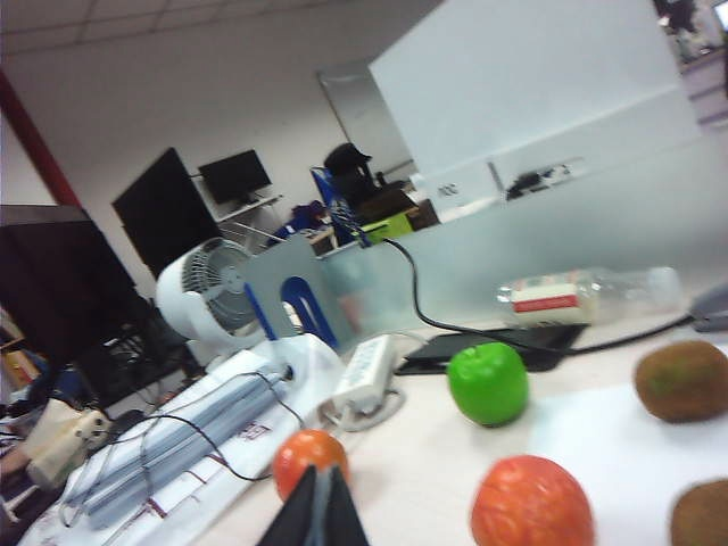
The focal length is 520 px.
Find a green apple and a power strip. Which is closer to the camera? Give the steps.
Green apple: at (486, 374), depth ≈ 49.3 cm
Power strip: at (362, 386), depth ≈ 65.9 cm
Comparison: 49.3 < 65.9
Closer to the camera: green apple
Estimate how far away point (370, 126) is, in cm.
538.9
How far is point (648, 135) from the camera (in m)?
0.659
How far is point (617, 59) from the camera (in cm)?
64.8
